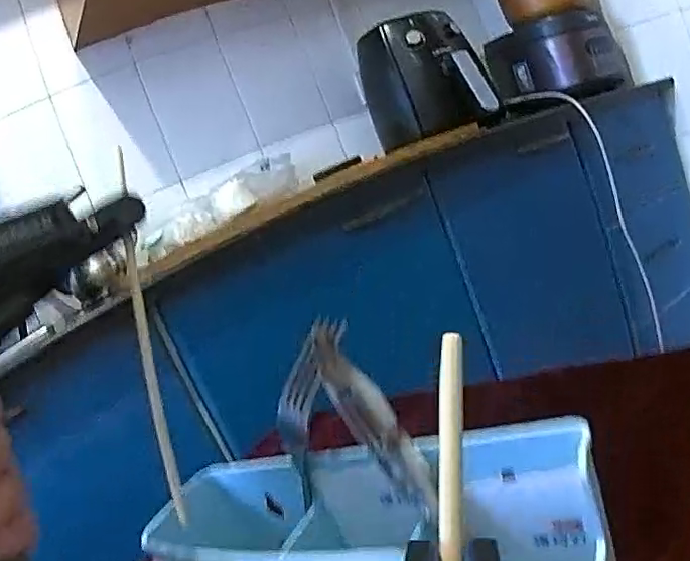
The photo places the spot at pixel column 253, row 297 at a depth of 83.8 centimetres.
The straight-line distance between the spot at pixel column 538, row 151 and the spot at pixel column 265, row 406 is 67.7 centimetres.
A straight line from the spot at pixel column 390, row 161 to the spot at pixel column 388, row 469 would be 75.2 centimetres long.
The spot at pixel column 388, row 469 has a depth from the camera of 22.4 centimetres.
In this image, the depth of the spot at pixel column 546, row 555 is roughly 21.5 centimetres.
Between the spot at pixel column 546, row 555 and the spot at pixel column 393, row 472, the distance is 7.0 centimetres.
The spot at pixel column 265, row 406 sits 83.6 centimetres from the camera.
The depth of the spot at pixel column 538, row 151 is 110.1 centimetres.
